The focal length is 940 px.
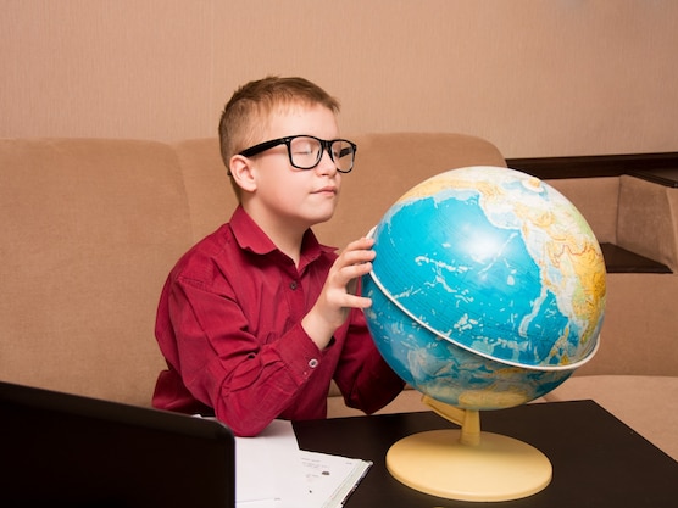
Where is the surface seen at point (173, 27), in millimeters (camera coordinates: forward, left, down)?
(3067, 535, -735)

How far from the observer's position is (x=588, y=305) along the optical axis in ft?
4.71

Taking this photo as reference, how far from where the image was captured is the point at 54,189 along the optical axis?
8.28ft

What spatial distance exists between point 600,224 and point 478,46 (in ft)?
2.69

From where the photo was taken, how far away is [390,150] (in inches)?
116

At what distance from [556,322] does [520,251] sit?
120 millimetres

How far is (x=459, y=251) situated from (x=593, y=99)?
2442 mm

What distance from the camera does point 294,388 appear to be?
168 centimetres

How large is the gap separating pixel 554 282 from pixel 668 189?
6.76 feet

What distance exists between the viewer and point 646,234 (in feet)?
11.1

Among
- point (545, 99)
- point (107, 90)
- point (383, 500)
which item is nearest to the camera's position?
point (383, 500)

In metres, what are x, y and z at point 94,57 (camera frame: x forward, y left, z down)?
(3.00, 0.77, -0.62)

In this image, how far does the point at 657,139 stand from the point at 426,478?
2.62 metres

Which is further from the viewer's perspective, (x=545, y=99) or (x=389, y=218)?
(x=545, y=99)

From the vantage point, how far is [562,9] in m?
3.53

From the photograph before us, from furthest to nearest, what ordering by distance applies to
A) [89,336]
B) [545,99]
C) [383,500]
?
[545,99] > [89,336] > [383,500]

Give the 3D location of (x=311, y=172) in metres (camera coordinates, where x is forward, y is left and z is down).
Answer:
(1.86, 0.05, -0.16)

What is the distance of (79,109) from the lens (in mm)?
3016

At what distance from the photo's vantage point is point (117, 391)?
2.51 m

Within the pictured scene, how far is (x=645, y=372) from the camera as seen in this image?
3.20 m

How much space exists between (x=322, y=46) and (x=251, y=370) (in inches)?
70.8

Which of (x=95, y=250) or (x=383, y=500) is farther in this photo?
(x=95, y=250)

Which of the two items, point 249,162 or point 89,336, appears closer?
point 249,162
